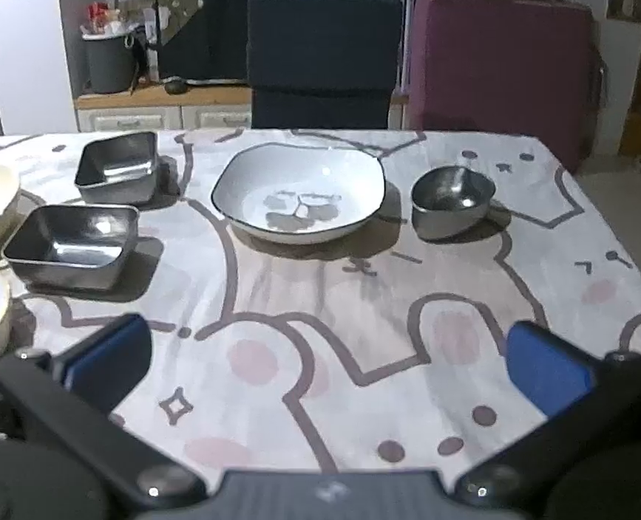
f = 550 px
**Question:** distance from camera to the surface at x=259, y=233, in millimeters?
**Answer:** 557 millimeters

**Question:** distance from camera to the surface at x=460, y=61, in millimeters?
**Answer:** 1911 millimeters

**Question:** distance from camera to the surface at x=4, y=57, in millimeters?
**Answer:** 2096 millimeters

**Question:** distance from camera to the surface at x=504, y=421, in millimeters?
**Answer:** 402 millimeters

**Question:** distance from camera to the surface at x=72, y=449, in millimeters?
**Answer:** 65 millimeters

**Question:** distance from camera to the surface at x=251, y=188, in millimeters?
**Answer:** 672 millimeters

